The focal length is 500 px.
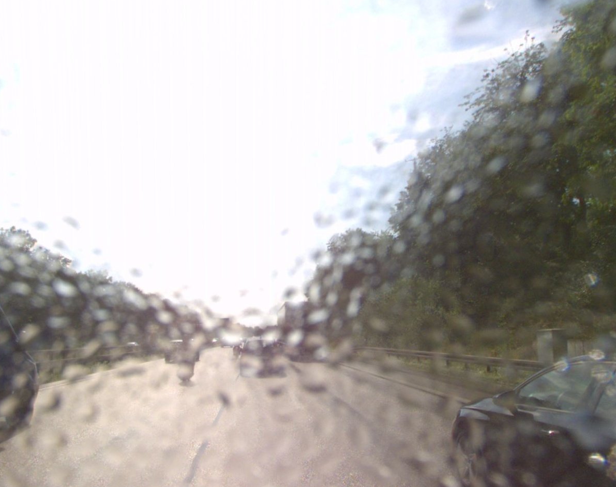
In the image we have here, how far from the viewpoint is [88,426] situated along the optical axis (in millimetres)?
8057

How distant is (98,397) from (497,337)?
823 inches

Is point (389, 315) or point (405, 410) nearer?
point (405, 410)

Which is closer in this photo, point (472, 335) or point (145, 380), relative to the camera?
point (145, 380)

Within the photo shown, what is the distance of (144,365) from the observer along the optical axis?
28.3 meters

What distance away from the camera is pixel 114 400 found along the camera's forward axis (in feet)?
38.0

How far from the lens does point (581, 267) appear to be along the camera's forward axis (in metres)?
25.2

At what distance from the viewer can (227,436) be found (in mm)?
7230

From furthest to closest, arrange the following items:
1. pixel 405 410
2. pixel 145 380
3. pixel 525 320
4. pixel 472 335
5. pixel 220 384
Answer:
pixel 472 335
pixel 525 320
pixel 145 380
pixel 220 384
pixel 405 410

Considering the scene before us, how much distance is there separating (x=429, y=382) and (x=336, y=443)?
1046 centimetres

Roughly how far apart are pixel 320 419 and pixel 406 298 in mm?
32903

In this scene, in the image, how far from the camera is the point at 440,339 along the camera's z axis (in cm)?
3325

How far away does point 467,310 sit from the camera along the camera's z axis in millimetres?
31244

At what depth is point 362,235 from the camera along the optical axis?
81.2 m

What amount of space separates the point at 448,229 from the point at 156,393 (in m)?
27.0

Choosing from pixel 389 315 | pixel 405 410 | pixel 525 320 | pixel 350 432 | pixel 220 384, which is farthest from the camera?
pixel 389 315

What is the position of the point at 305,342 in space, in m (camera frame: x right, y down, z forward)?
(-0.19, 6.62, 33.43)

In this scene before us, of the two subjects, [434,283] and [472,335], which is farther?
[434,283]

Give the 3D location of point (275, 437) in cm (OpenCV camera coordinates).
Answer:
(-48, 288, 725)

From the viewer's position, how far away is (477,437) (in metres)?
4.74

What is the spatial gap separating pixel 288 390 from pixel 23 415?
772cm

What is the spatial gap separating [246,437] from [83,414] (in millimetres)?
4335

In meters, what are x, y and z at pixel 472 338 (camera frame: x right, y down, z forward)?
(8.94, 5.26, 28.46)
